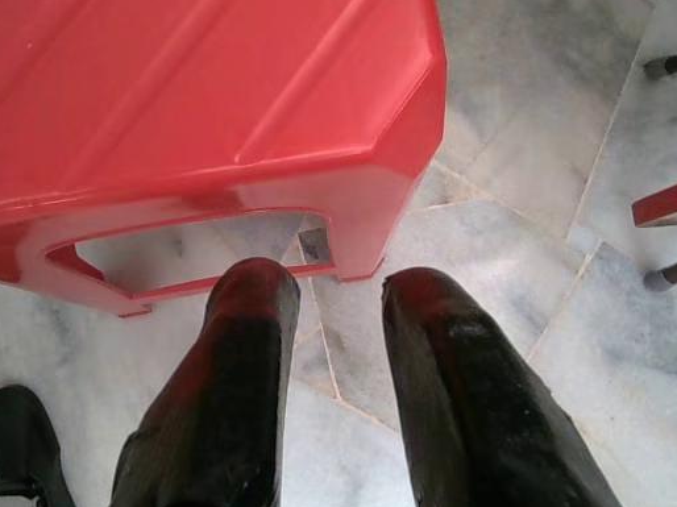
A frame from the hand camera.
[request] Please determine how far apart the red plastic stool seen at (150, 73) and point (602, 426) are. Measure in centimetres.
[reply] 66.1
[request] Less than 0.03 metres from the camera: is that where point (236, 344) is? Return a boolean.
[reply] False
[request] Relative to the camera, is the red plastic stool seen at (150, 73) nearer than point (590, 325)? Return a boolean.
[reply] True
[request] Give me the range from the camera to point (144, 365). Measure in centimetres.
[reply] 60.9
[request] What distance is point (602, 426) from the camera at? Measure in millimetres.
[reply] 658
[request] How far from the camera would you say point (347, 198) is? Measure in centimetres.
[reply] 25.1
